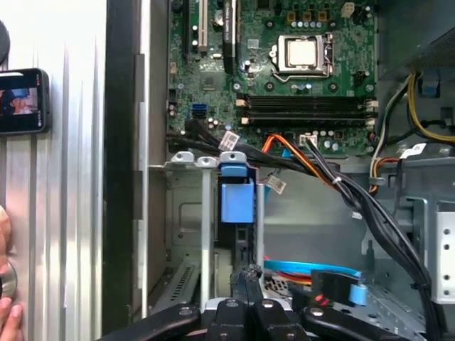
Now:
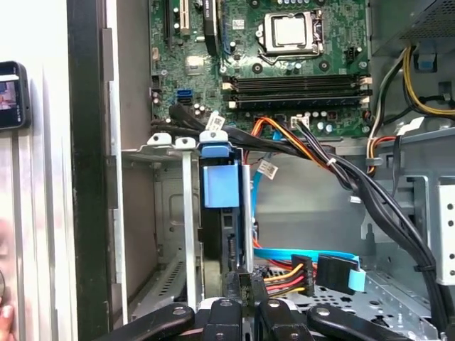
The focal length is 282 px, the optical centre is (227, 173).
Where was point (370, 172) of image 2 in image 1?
[372, 191]
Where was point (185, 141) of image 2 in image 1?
[206, 160]
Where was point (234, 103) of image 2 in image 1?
[246, 119]
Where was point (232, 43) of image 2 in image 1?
[247, 62]
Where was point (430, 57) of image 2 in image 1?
[434, 83]
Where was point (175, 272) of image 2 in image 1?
[184, 277]
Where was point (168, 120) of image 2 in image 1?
[182, 132]
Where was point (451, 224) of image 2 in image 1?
[447, 248]
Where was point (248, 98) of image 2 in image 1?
[260, 115]
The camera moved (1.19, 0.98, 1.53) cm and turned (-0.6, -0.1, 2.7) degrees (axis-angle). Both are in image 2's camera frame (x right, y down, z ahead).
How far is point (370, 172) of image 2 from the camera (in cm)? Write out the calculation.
Same point in image 1: (372, 191)
Lens distortion: small
Without the rotation = (372, 191) rotated by (0.6, 0.1, -2.7) degrees = (373, 181)
Disparity in y = 181 − 172 = 9 px, too small to triangulate
Estimated depth ≈ 28.7 cm
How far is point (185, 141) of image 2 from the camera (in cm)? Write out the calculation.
Same point in image 1: (206, 160)
Lens distortion: small
Without the rotation = (206, 160) rotated by (0.6, 0.1, -2.7) degrees = (206, 158)
Disparity in x = 206 − 185 = 21 px
Pixels from centre = 206 − 227 = -21 px
Depth = (focal length × move right − pixels from centre × move ahead) ÷ disparity = (282 × 1.19 − (-21) × 1.53) ÷ 21 = (335.58 − (-32.13)) ÷ 21 = 367.71 ÷ 21 = 17.5 cm
